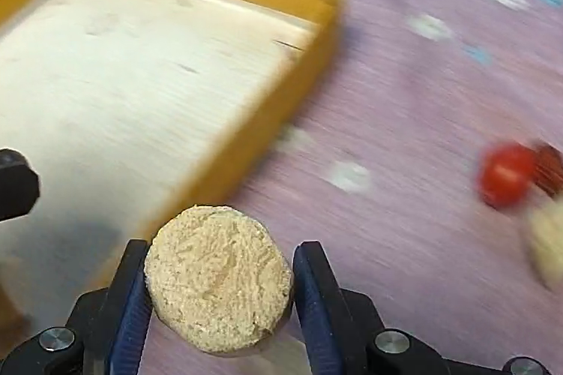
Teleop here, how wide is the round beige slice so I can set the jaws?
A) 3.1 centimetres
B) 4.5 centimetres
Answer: A) 3.1 centimetres
